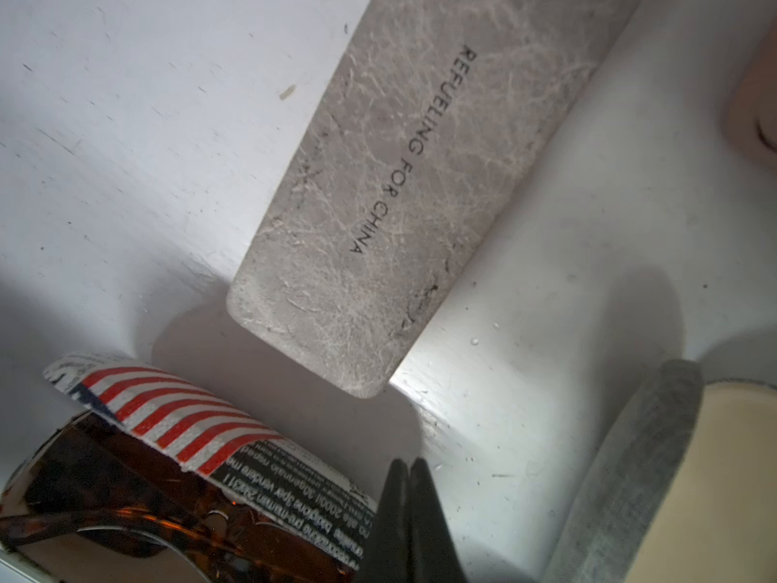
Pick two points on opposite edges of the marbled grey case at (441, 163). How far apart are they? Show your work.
True size ≈ 6.4 cm
Edges: (327, 88), (505, 205)
Size in the image = sqrt((505 - 327)^2 + (205 - 88)^2) = 213 px
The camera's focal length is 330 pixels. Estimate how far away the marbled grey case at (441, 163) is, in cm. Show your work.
Depth = focal length * true size / size in the image = 330 * 6.4 / 213 = 9.9 cm
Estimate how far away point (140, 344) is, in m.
0.156
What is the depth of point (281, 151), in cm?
13.2
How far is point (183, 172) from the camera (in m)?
0.136
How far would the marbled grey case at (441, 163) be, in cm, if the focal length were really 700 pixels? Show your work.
Depth = focal length * true size / size in the image = 700 * 6.4 / 213 = 21.0 cm
